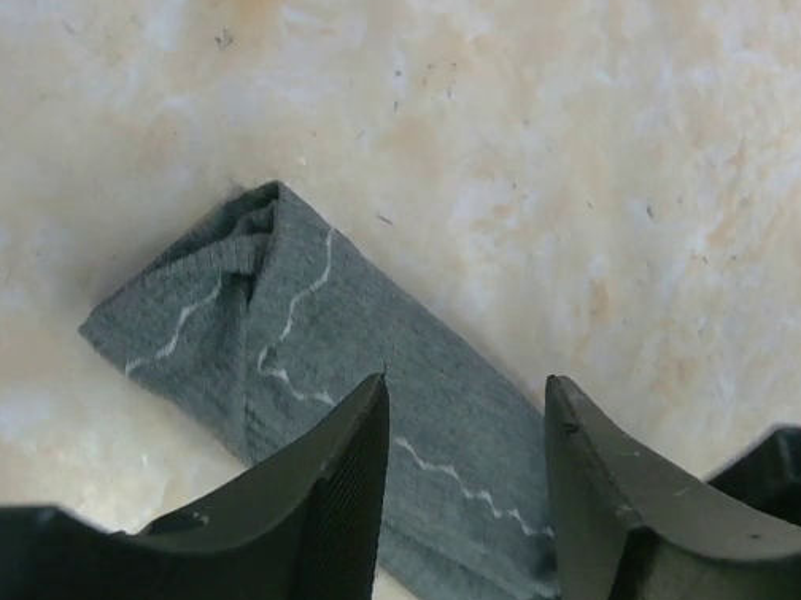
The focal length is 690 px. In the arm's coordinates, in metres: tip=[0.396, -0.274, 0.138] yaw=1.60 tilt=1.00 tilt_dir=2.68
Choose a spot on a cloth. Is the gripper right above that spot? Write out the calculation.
Cloth: pixel (261, 316)
Spot straight below the gripper: (294, 354)
Offset right in the picture: about -0.014 m
Offset up in the picture: about 0.013 m
Picture right, in the arm's axes = (cos(yaw), sin(yaw)) = (cos(1.60), sin(1.60)) = (-0.029, 1.000)
Picture up, in the arm's axes = (-sin(yaw), cos(yaw)) = (-1.000, -0.029)
Move = offset right * picture right + offset up * picture up = -0.014 * (-0.029, 1.000) + 0.013 * (-1.000, -0.029) = (-0.013, -0.014) m
Target = tip + move = (0.396, -0.274) + (-0.013, -0.014) = (0.383, -0.288) m
Length of the move = sqrt((-0.013)^2 + (-0.014)^2) = 0.019 m
Lined up (within 0.02 m)? 0.019 < 0.02, so yes
